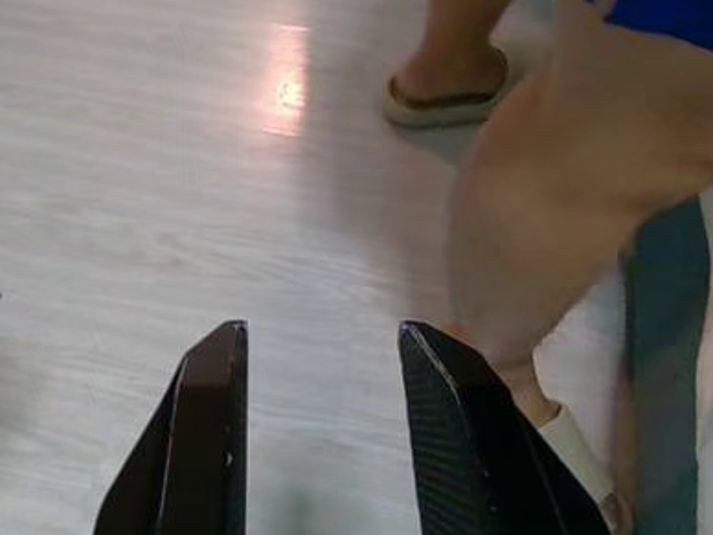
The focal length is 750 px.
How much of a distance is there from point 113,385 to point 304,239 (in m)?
0.26

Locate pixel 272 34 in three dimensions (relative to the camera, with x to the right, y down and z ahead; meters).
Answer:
(-0.111, -0.309, 0.994)

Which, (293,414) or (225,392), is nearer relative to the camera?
(225,392)

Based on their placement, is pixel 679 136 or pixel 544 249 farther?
pixel 544 249

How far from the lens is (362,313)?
825 millimetres

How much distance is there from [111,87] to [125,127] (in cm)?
6.8

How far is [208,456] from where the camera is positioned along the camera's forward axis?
76mm

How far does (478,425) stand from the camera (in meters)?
0.08

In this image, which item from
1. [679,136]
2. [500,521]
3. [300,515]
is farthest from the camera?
[300,515]

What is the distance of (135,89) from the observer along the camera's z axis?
36.70 inches

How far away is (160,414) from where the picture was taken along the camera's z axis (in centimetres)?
8.4

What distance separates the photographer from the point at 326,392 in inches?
30.71

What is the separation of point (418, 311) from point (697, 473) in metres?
0.33

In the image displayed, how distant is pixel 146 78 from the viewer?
0.94 meters

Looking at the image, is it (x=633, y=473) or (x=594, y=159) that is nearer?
(x=594, y=159)

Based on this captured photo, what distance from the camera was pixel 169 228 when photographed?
2.782 ft

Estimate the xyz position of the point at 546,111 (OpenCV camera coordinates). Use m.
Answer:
(0.095, -0.079, 0.397)

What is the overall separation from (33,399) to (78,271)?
14.9 cm

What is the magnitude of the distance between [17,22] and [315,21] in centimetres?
39.9

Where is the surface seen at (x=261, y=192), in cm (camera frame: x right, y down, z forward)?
(-11.1, -8.8, 88.3)

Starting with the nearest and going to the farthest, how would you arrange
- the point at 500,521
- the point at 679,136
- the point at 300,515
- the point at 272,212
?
the point at 500,521
the point at 679,136
the point at 300,515
the point at 272,212

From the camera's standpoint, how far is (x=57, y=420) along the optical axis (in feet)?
2.41

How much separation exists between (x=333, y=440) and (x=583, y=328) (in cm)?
29.6
